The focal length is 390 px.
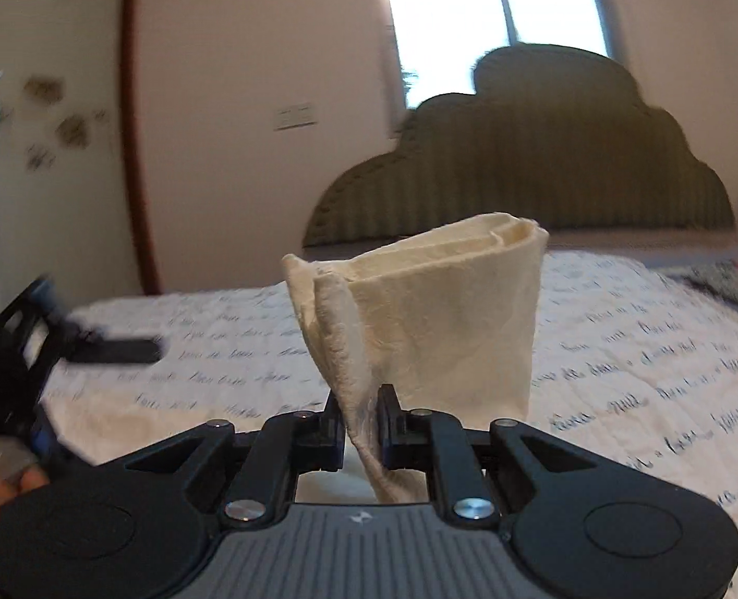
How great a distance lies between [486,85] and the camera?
1.281 meters

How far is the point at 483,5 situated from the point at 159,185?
1.656 m

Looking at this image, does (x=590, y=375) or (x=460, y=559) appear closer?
(x=460, y=559)

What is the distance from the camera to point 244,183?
1.530 metres

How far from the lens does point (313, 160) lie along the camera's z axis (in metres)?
1.477

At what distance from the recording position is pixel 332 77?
1384 millimetres

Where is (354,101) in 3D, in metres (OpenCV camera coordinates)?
(-0.057, -0.788, 1.405)

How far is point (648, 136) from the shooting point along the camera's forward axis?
1242mm

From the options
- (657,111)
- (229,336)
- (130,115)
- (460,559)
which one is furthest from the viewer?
(130,115)

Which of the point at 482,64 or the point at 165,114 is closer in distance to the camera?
the point at 482,64

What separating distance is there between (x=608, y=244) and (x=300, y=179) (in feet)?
4.126

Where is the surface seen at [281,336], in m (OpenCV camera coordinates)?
(-0.112, 0.047, 0.489)

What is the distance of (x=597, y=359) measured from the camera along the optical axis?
323mm

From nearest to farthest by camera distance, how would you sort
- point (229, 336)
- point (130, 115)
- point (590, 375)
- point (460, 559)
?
point (460, 559) → point (590, 375) → point (229, 336) → point (130, 115)

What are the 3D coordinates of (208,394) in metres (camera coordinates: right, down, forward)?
(-0.159, 0.094, 0.355)

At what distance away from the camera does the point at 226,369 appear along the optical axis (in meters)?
0.408

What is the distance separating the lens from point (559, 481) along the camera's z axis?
6.3cm

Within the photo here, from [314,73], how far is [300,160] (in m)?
0.378

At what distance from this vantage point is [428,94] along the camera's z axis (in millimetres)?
1402

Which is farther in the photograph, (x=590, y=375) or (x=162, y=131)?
(x=162, y=131)

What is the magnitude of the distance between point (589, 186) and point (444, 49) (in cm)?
80.6

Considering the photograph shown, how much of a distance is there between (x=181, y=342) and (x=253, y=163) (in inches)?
47.24

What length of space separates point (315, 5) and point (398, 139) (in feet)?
2.402
